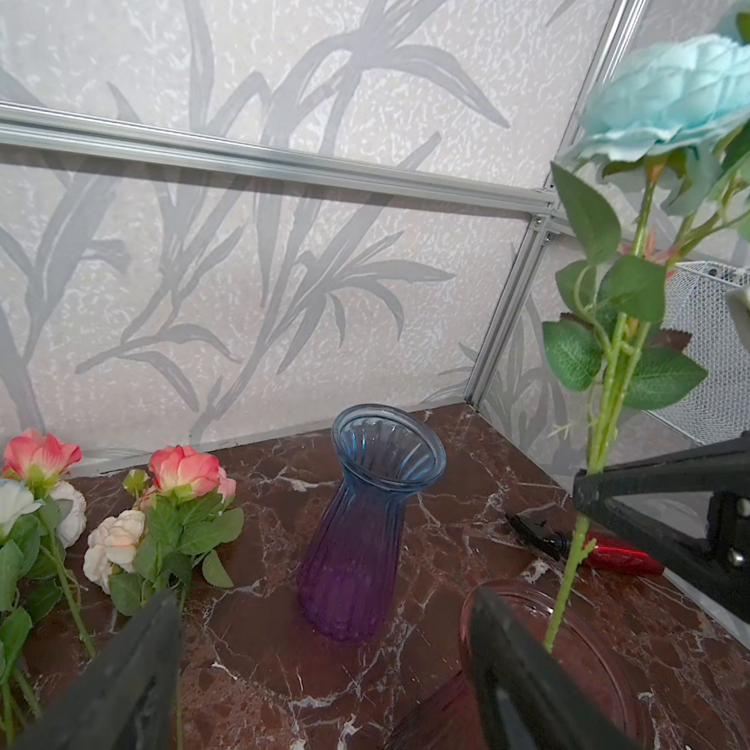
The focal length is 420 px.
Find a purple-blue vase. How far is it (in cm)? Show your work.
Position in the image: (390, 451)
Endpoints: (343, 640), (397, 409)
Span in the image = √((397 - 343)² + (640 - 409)²) = 237 px
Physical span ≈ 22.5 cm
Depth = focal length · physical span / span in the image = 420 · 22.5 / 237 = 39.9 cm
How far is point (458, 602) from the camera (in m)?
0.505
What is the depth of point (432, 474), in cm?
34.5
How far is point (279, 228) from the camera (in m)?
0.567
